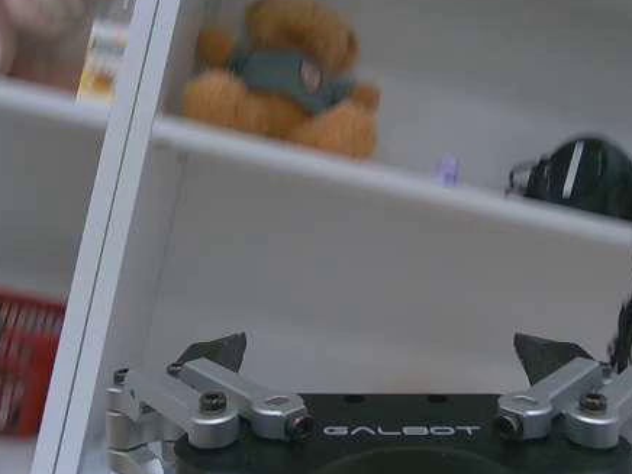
<question>Please tell me whether point (47, 312) or point (597, 64) is farther from the camera. Reply in plain English.</question>
<answer>Ranking point (47, 312) and point (597, 64) by depth, the farther comes out as point (597, 64).</answer>
<question>How far does point (373, 93) lie from the point of view of this shot? Roughly is fine. Reply in plain English.</question>
<answer>From the viewpoint of this photo, point (373, 93) is 0.69m away.</answer>
<question>how far is point (47, 312) from point (597, 64) in real life
Roughly is fine. Reply in plain English.</question>
<answer>Measured point to point, point (597, 64) and point (47, 312) are 0.81m apart.</answer>
